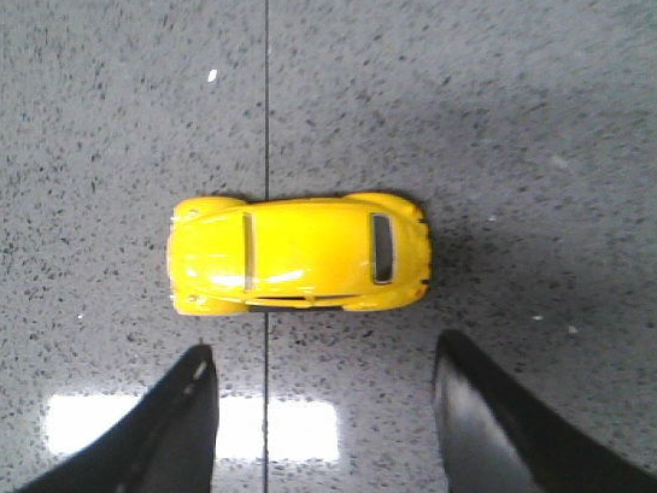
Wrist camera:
**In this picture, how far from the camera is the spot at [306, 362]?**
Its depth is about 246 millimeters.

**From this vantage point, how far off is the spot at [539, 471]?**
I'd say 71 millimeters.

**Say the depth of the spot at [637, 486].**
Approximately 67 millimeters.

**How far into the scene is the spot at [446, 318], counting from the camera?**
Close to 245 millimeters.

